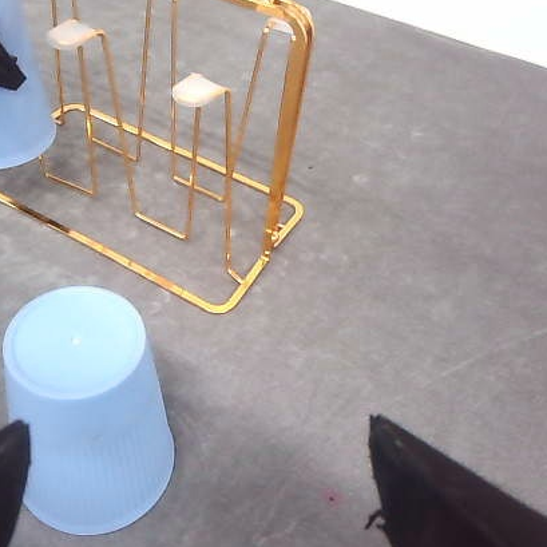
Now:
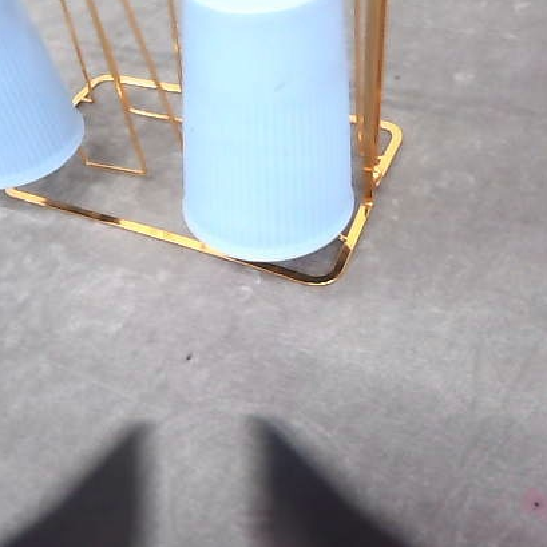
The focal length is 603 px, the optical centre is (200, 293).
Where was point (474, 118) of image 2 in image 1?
[359, 212]
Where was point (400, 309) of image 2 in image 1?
[269, 343]
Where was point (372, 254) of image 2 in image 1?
[259, 298]
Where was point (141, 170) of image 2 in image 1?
[91, 191]
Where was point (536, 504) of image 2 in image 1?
[331, 499]
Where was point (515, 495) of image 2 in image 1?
[317, 490]
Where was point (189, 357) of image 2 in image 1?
hidden
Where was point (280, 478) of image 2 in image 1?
on the gripper
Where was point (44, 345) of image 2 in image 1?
out of view
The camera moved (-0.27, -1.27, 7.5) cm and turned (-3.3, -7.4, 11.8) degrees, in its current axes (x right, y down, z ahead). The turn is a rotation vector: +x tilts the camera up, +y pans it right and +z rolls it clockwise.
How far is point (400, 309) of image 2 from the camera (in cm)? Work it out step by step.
Match in image 1: (269, 343)
Lens distortion: small
Corrected for the turn = (269, 343) rotated by (3.3, 7.4, -11.8) degrees = (354, 286)
Shift in x = 354 - 400 = -46 px
Pixels from centre = 354 - 200 = 154 px
Depth = (focal length · move right - pixels from centre · move ahead) / shift = (603 · (-0.27) - 154 · 7.5) / (-46) = (-162.81 - 1155) / (-46) = -1317.81 / (-46) = 28.6 cm
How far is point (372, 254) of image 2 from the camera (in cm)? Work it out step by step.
Match in image 1: (259, 298)
Lens distortion: small
Corrected for the turn = (259, 298) rotated by (3.3, 7.4, -11.8) degrees = (335, 243)
Shift in x = 335 - 372 = -37 px
Pixels from centre = 335 - 200 = 135 px
Depth = (focal length · move right - pixels from centre · move ahead) / shift = (603 · (-0.27) - 135 · 7.5) / (-37) = (-162.81 - 1012.5) / (-37) = -1175.31 / (-37) = 31.8 cm
